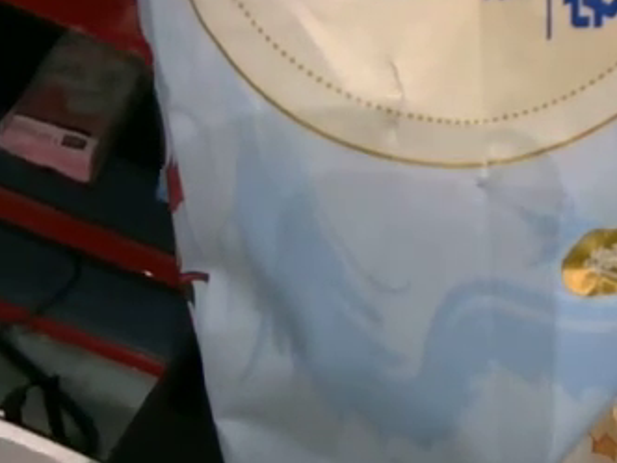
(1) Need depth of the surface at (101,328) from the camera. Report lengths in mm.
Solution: 1131 mm
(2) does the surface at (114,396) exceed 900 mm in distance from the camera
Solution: yep
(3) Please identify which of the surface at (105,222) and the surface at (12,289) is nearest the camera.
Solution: the surface at (105,222)
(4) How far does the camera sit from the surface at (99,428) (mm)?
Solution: 1148 mm
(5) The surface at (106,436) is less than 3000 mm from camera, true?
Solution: yep
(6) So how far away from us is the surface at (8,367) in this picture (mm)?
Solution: 1197 mm
